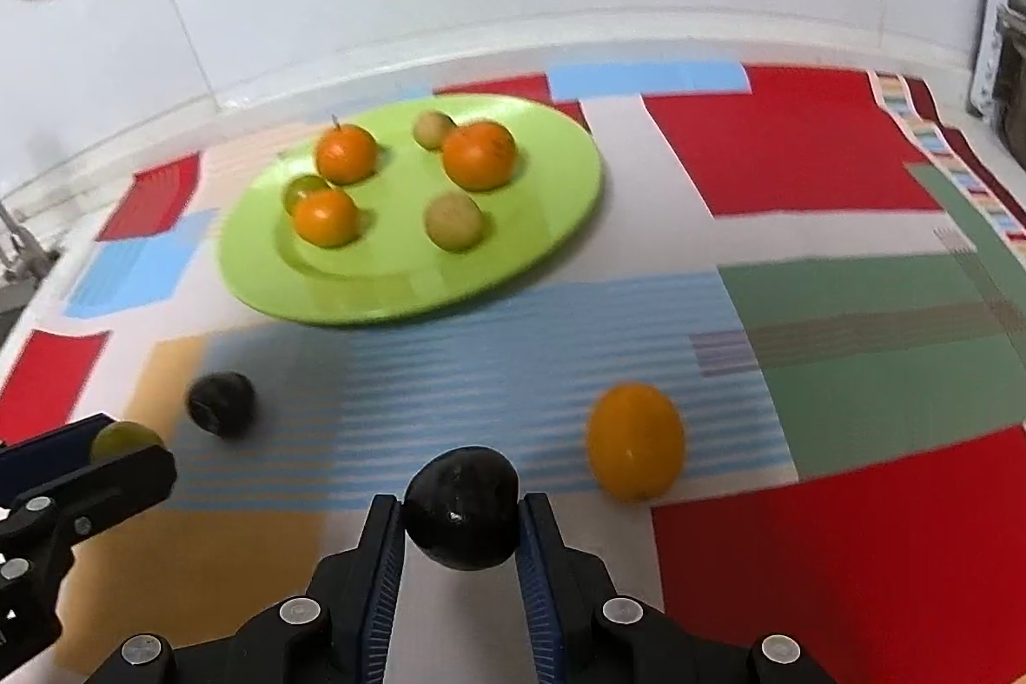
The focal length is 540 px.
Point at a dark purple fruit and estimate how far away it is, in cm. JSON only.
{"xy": [462, 521], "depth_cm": 10.8}
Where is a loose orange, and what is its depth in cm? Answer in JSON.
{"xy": [634, 440], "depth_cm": 14.8}
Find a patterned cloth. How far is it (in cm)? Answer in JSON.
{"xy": [886, 551], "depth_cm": 12.7}
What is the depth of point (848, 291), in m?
0.20
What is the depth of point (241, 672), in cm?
6.0
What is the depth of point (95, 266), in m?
0.33
